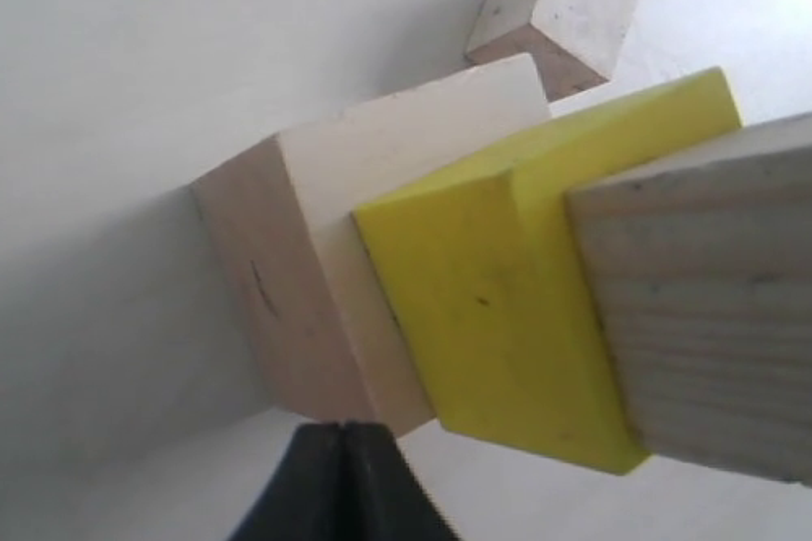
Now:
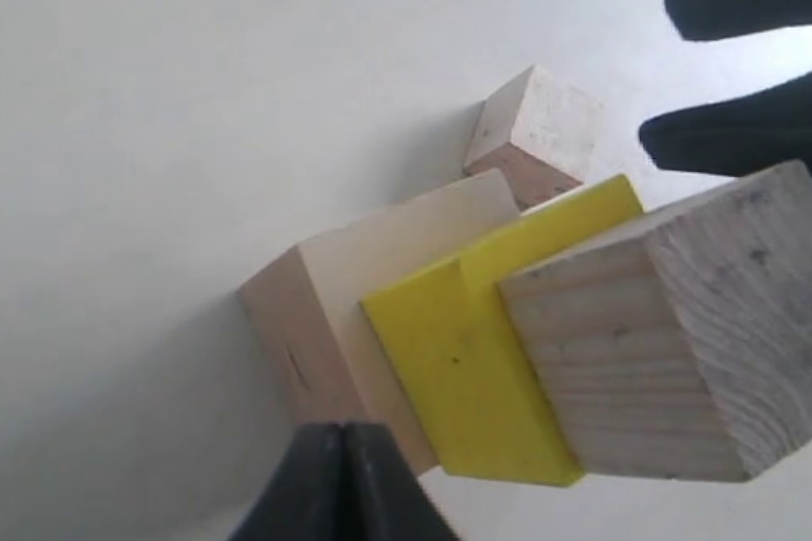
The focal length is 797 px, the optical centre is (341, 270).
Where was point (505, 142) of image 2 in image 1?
[524, 22]
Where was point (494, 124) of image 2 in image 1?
[508, 0]
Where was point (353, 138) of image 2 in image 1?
[337, 5]
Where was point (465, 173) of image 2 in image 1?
[468, 59]
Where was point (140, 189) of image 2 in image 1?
[68, 47]
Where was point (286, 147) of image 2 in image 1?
[256, 8]
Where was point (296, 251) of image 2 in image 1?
[273, 143]
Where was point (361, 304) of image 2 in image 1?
[353, 216]
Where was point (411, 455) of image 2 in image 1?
[403, 406]
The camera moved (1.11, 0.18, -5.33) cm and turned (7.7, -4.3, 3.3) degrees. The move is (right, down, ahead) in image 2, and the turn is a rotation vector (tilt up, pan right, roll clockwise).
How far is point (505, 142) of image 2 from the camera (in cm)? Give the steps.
In image 1: (524, 22)
Lens distortion: small
Without the rotation = (524, 22) rotated by (-7.7, 4.3, -3.3) degrees = (570, 120)
Shift in x = 570 - 505 = 65 px
Pixels from centre = 570 - 341 = 229 px
Depth = (focal length * move right - pixels from centre * move ahead) / shift = (797 * 1.11 - 229 * (-5.33)) / 65 = (884.67 - (-1220.57)) / 65 = 2105.24 / 65 = 32.4 cm
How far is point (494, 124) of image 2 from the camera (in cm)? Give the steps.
In image 1: (508, 0)
Lens distortion: small
Without the rotation = (508, 0) rotated by (-7.7, 4.3, -3.3) degrees = (552, 101)
Shift in x = 552 - 494 = 58 px
Pixels from centre = 552 - 341 = 211 px
Depth = (focal length * move right - pixels from centre * move ahead) / shift = (797 * 1.11 - 211 * (-5.33)) / 58 = (884.67 - (-1124.63)) / 58 = 2009.3 / 58 = 34.6 cm
